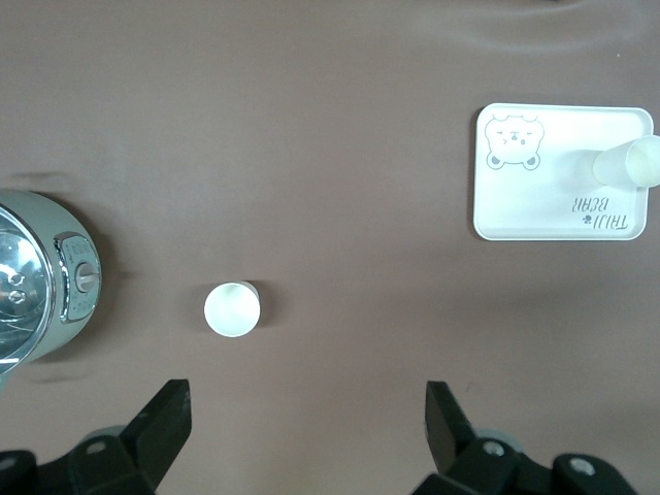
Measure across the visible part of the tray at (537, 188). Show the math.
Real size ~ 22.1 cm
Edges: (560, 239), (565, 106)
Apparent size = sqrt((565 - 560)**2 + (239 - 106)**2) = 133 px
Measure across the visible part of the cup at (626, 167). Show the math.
Real size ~ 6.6 cm
Edges: (626, 142), (626, 186)
Apparent size = 186 - 142 = 44 px
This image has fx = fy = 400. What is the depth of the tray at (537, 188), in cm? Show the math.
Depth = focal length * real size / apparent size = 400 * 22.1 / 133 = 66.5 cm
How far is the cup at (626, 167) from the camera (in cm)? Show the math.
Depth = focal length * real size / apparent size = 400 * 6.6 / 44 = 60.0 cm
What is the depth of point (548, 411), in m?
0.704
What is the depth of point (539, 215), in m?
0.669
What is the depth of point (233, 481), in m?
0.667
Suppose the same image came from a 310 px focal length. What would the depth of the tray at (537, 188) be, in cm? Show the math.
Depth = focal length * real size / apparent size = 310 * 22.1 / 133 = 51.5 cm
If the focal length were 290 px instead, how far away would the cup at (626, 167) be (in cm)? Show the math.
Depth = focal length * real size / apparent size = 290 * 6.6 / 44 = 43.5 cm
